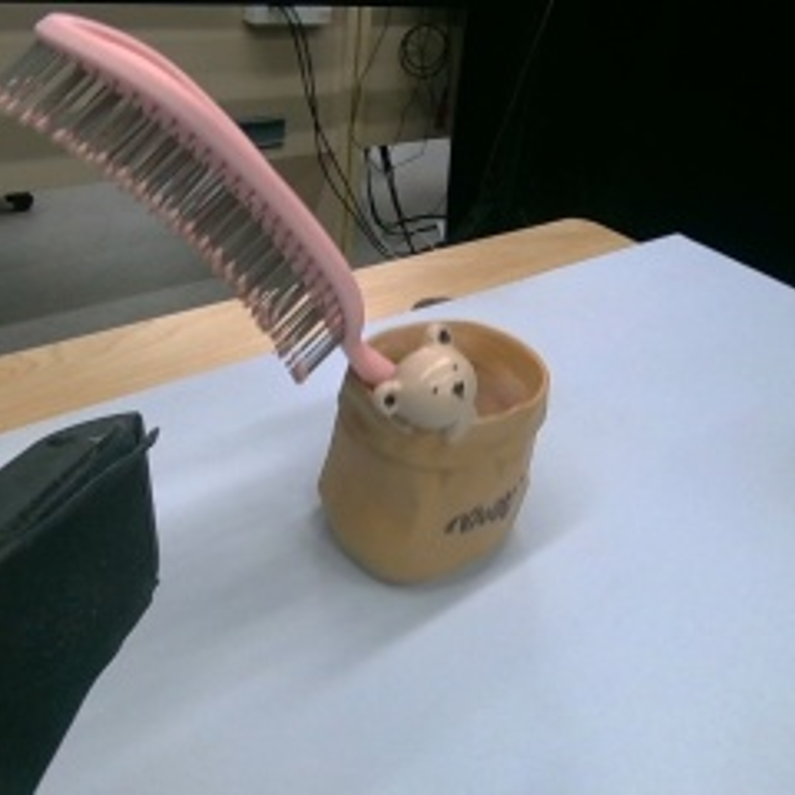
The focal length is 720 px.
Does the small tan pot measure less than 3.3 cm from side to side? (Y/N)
N
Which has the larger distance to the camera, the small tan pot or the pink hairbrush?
small tan pot
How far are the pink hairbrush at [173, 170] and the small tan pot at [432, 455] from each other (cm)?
11.9
